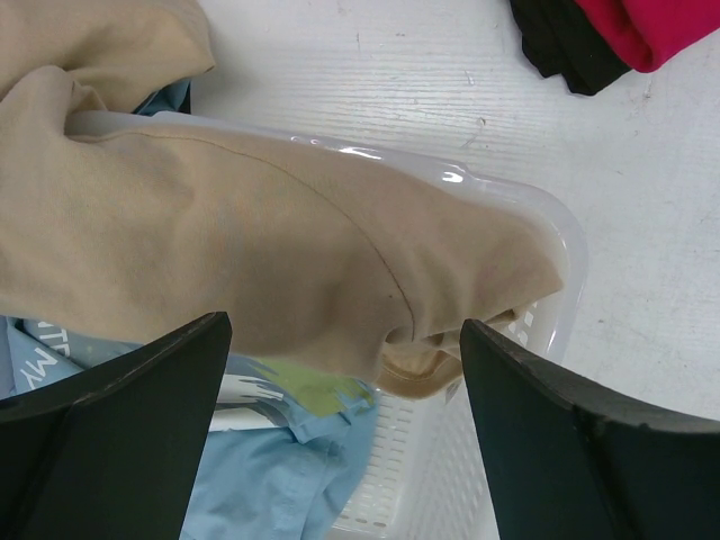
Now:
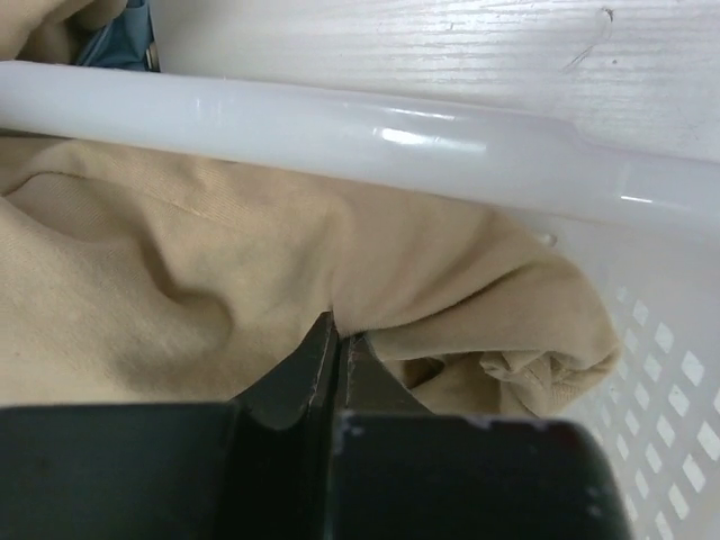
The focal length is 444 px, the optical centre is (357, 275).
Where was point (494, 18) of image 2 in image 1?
[423, 115]
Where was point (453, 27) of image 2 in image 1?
[400, 117]
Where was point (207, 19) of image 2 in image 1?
[234, 91]
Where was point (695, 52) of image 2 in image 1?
[524, 146]
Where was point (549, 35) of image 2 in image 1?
[453, 128]
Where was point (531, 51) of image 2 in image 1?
[443, 135]
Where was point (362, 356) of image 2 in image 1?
on the gripper
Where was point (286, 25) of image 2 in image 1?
[292, 102]
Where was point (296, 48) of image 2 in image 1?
[298, 117]
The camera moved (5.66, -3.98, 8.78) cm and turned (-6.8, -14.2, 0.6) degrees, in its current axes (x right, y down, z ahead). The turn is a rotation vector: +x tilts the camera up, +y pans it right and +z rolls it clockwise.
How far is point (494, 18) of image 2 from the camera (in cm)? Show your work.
Same point in image 1: (423, 115)
Lens distortion: small
Without the rotation = (423, 115) rotated by (6.8, 14.2, -0.6) degrees = (547, 36)
Disparity in x = 547 - 494 = 53 px
Pixels from centre = 547 - 357 = 190 px
Depth = (focal length * move right - pixels from centre * move ahead) / disparity = (444 * 5.66 - 190 * 8.78) / 53 = (2513.04 - 1668.2) / 53 = 844.84 / 53 = 15.9 cm
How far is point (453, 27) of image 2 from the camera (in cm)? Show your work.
Same point in image 1: (400, 117)
Lens distortion: small
Without the rotation = (400, 117) rotated by (6.8, 14.2, -0.6) degrees = (520, 42)
Disparity in x = 520 - 453 = 67 px
Pixels from centre = 520 - 357 = 163 px
Depth = (focal length * move right - pixels from centre * move ahead) / disparity = (444 * 5.66 - 163 * 8.78) / 67 = (2513.04 - 1431.14) / 67 = 1081.9 / 67 = 16.1 cm
